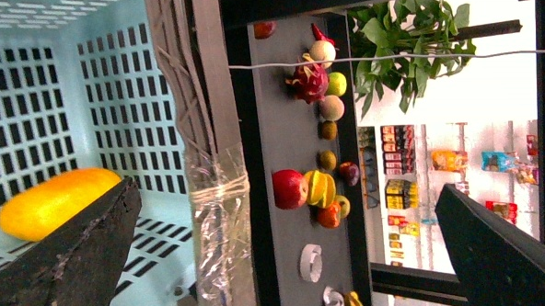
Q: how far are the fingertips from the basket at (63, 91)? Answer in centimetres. roughly 38.9 cm
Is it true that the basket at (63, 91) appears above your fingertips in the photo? yes
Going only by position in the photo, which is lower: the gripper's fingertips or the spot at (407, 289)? the spot at (407, 289)
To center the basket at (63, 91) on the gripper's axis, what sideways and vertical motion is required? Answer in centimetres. 22.3 cm left; 10.9 cm down
